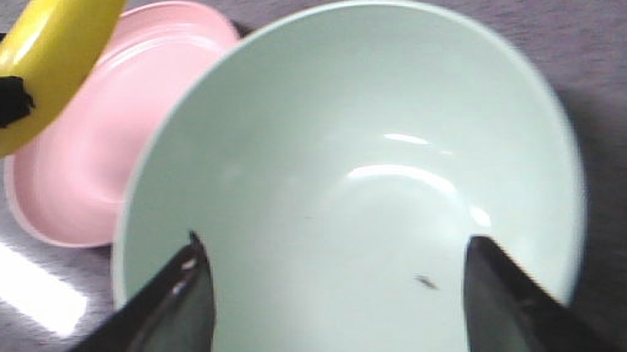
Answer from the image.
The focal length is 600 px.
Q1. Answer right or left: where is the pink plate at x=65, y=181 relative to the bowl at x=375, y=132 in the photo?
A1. Left

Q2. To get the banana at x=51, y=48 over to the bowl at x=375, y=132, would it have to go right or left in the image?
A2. Right

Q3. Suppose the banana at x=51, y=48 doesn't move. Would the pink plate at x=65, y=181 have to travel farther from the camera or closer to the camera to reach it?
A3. Closer

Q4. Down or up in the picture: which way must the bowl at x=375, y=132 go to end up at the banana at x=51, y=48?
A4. Up

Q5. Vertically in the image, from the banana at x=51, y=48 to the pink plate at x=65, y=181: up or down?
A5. Down

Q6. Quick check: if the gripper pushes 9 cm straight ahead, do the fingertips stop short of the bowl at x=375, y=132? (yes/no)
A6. Yes

